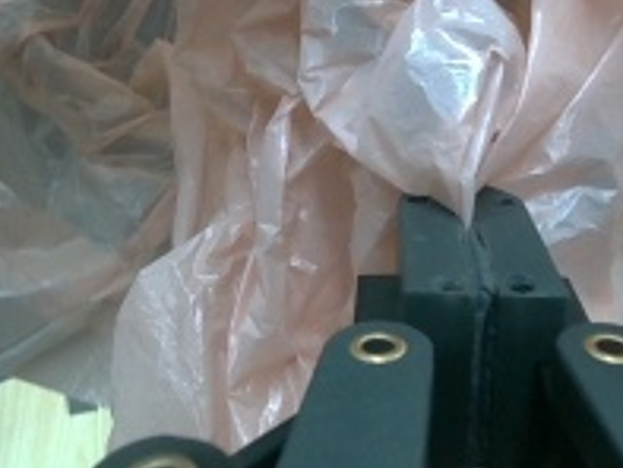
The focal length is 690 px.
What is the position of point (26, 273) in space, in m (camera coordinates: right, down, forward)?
(-0.069, 0.009, 0.178)

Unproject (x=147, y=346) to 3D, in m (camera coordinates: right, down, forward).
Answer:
(-0.030, 0.021, 0.136)

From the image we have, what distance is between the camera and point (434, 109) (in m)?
0.099

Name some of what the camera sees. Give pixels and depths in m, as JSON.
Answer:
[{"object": "bag", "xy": [200, 131], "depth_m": 0.150}]

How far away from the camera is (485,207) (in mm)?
99

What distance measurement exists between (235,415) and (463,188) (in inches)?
2.74

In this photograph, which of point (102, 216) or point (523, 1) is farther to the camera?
point (102, 216)

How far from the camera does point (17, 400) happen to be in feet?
1.847

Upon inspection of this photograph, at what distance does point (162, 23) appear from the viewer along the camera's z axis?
0.153 meters

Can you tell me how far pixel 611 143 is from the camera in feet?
0.376

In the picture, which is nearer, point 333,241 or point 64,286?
point 333,241

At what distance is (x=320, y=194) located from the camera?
12.9 cm

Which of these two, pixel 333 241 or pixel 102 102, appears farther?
pixel 102 102

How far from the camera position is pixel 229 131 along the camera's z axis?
0.147 metres

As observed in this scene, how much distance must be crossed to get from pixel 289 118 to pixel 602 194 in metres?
0.058

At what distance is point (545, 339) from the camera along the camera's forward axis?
76 millimetres

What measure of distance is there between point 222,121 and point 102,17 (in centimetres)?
3.4
